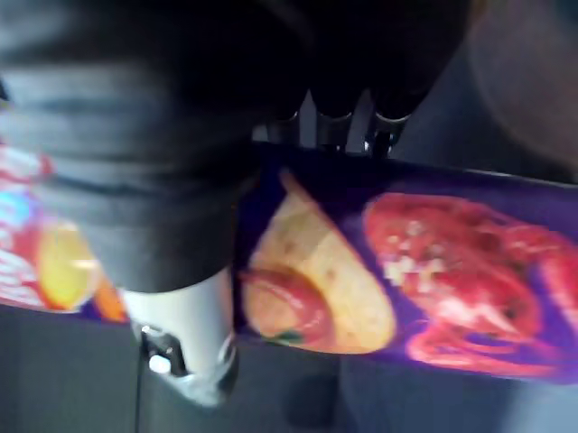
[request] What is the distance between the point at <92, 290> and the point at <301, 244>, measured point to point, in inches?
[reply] 2.7in
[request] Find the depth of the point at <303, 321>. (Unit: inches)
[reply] 3.2in
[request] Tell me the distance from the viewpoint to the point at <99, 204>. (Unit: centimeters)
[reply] 4.9cm
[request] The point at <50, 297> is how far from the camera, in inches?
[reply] 3.5in
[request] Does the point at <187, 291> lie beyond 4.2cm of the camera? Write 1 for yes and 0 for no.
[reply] 1
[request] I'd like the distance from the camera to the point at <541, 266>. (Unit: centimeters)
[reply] 7.5cm
